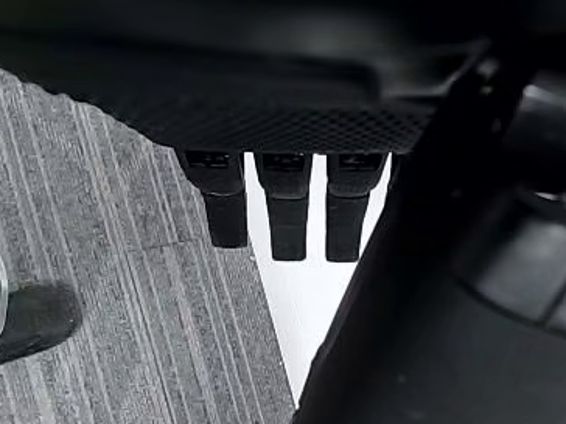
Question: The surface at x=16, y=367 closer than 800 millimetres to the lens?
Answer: Yes

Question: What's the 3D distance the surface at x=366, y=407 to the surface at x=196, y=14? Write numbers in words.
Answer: Forty-three millimetres

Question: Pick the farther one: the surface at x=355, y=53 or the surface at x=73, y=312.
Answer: The surface at x=73, y=312

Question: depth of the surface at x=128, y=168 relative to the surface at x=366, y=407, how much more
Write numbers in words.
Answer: Five hundred thirty-nine millimetres

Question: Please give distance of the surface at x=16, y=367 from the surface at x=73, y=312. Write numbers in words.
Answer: Seventy-nine millimetres

